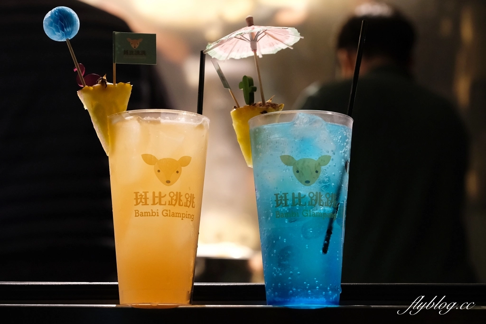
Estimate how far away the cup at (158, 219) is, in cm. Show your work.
Endpoints: (155, 109), (155, 305)
True span ≈ 17.2 cm
Span in pixels = 305 - 109 = 196 px
Focal length ≈ 960 px
Distance = focal length × true span / span in pixels = 960 × 17.2 / 196 = 84.2 cm
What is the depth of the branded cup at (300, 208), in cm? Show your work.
Endpoints: (300, 109), (300, 305)
True span ≈ 17.1 cm
Span in pixels = 305 - 109 = 196 px
Distance = focal length × true span / span in pixels = 960 × 17.1 / 196 = 83.8 cm
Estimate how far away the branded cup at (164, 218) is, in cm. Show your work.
Endpoints: (157, 109), (157, 305)
True span ≈ 17.1 cm
Span in pixels = 305 - 109 = 196 px
Distance = focal length × true span / span in pixels = 960 × 17.1 / 196 = 83.8 cm
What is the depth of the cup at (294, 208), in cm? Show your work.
Endpoints: (300, 109), (300, 305)
True span ≈ 17.1 cm
Span in pixels = 305 - 109 = 196 px
Distance = focal length × true span / span in pixels = 960 × 17.1 / 196 = 83.8 cm
